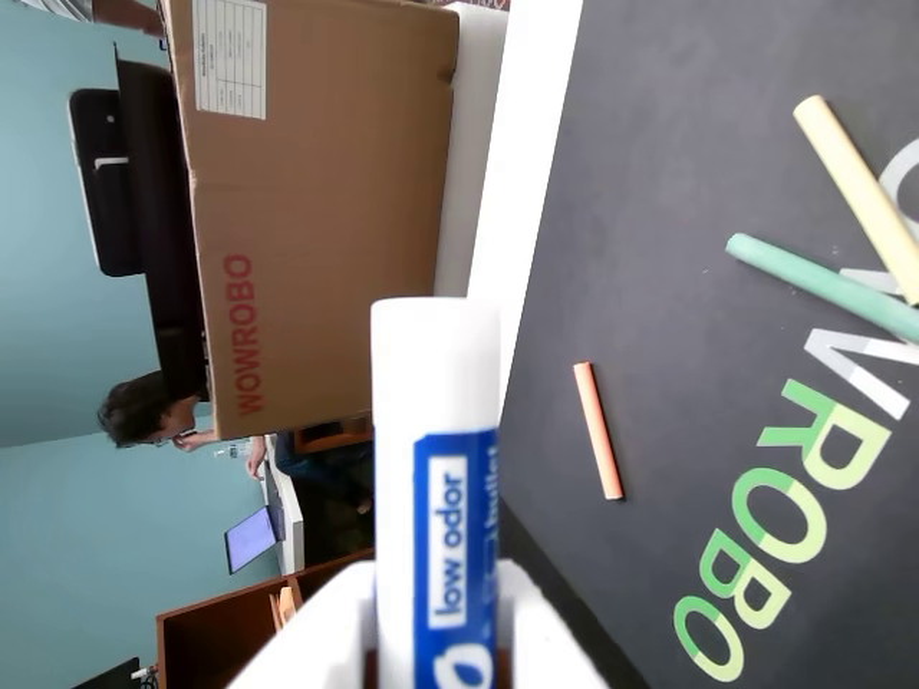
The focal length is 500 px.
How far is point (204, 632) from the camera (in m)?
1.591
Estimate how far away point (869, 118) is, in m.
0.170
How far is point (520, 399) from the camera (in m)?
0.377
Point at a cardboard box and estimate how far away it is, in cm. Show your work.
Position in the image: (318, 188)
Edges: (193, 219), (438, 219)
Span in the image = 438 − 193 = 245 px
Real span ≈ 22.0 cm
Distance = focal length × real span ÷ span in the image = 500 × 22.0 ÷ 245 = 44.9 cm
